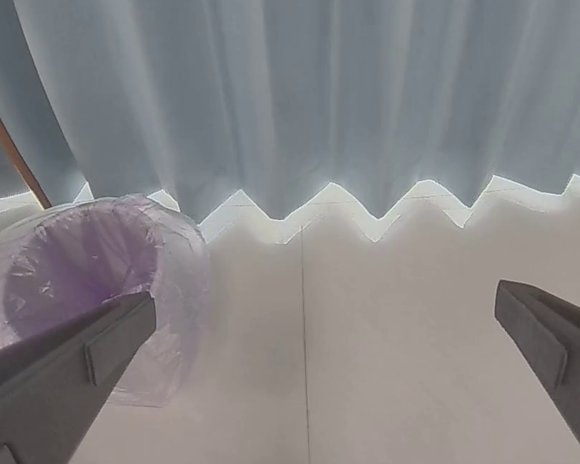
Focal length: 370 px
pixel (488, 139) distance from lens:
23.4 inches
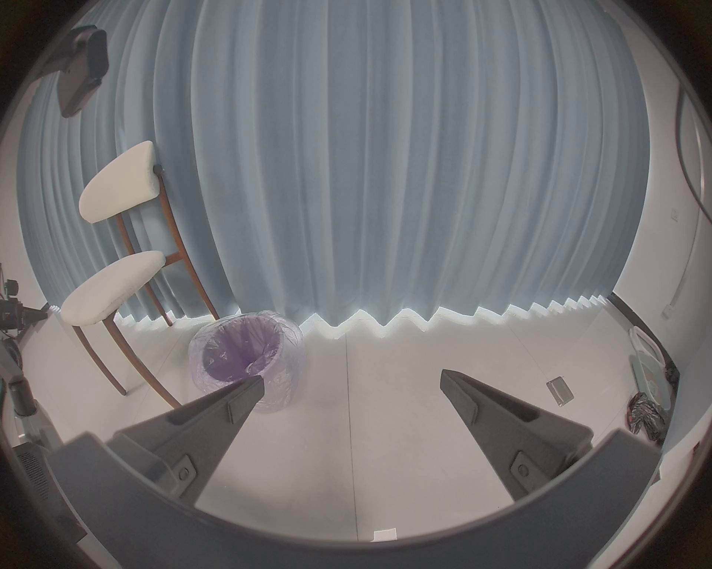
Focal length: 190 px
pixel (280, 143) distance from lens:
17.0 inches
